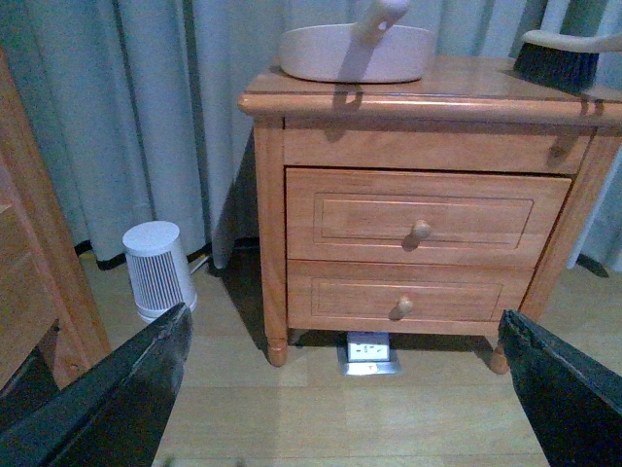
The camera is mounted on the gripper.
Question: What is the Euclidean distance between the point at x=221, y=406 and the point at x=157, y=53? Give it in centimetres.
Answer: roughly 63.8 centimetres

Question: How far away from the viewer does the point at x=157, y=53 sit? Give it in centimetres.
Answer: roughly 70.3 centimetres

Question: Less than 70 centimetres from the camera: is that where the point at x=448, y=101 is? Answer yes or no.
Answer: yes

